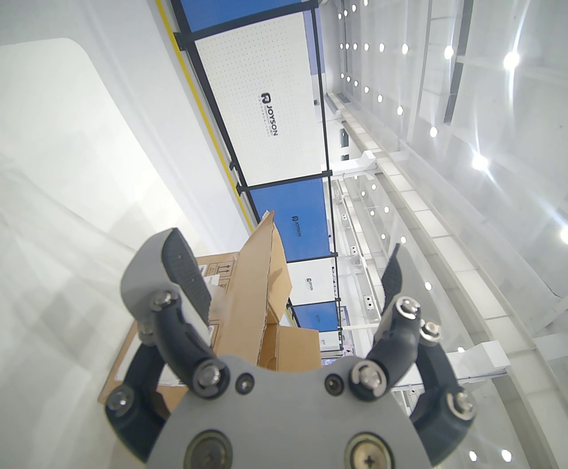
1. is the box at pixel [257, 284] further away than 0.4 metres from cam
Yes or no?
No.
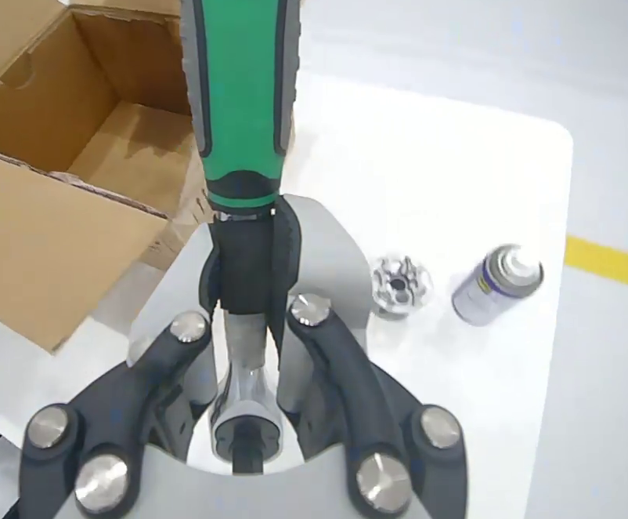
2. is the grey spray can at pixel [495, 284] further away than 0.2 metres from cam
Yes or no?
Yes.
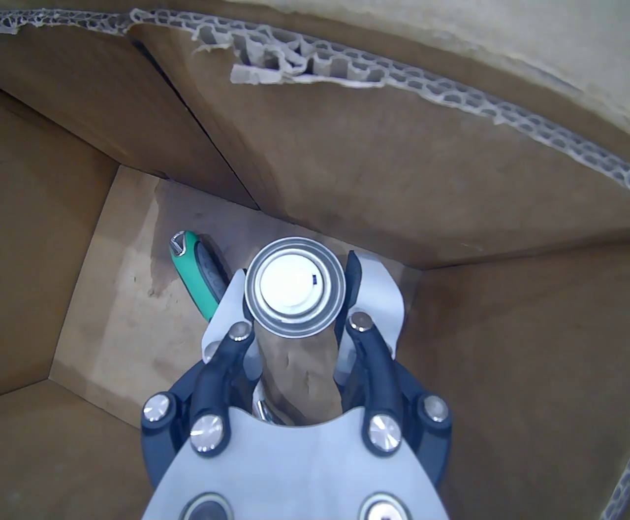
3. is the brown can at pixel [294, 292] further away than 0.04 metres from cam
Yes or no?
Yes.
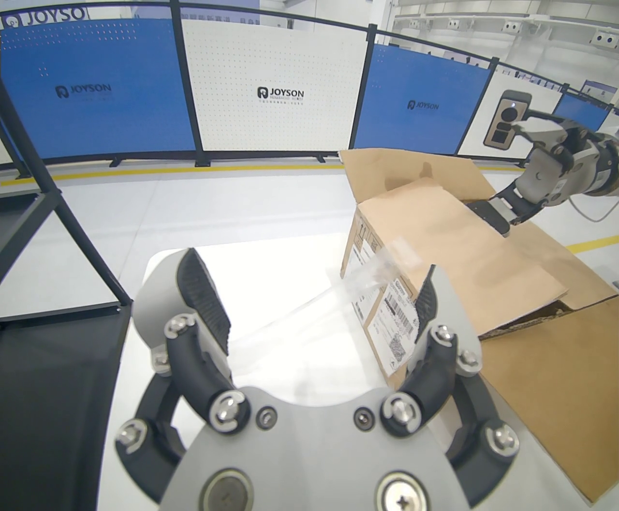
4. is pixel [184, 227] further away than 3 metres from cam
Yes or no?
No.
